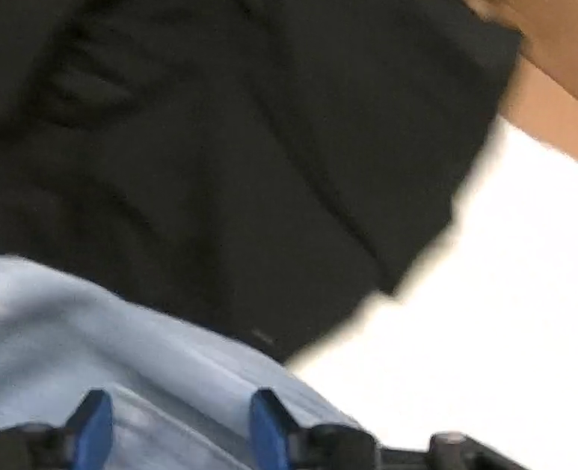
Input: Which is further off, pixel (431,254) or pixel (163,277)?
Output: Pixel (431,254)
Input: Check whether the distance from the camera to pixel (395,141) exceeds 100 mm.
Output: Yes
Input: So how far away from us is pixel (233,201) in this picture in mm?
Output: ~242 mm
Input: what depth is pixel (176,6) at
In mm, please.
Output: ~247 mm
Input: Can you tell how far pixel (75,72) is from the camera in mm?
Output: ~231 mm
